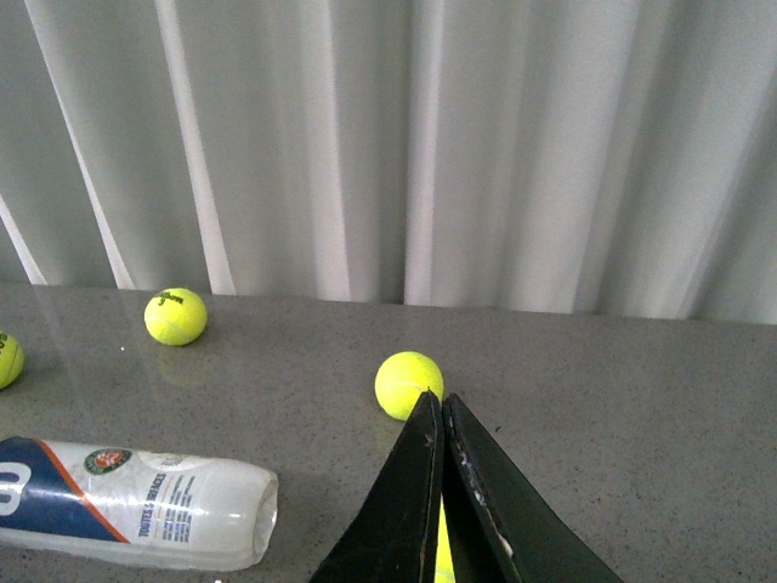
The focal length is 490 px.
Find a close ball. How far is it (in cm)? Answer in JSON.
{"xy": [409, 384], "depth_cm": 45.4}
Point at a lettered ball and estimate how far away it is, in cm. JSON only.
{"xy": [175, 315], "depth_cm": 55.8}
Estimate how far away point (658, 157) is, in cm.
58.1
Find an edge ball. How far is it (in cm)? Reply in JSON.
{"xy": [6, 362], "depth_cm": 50.6}
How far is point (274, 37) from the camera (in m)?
0.531
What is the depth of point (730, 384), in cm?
54.1
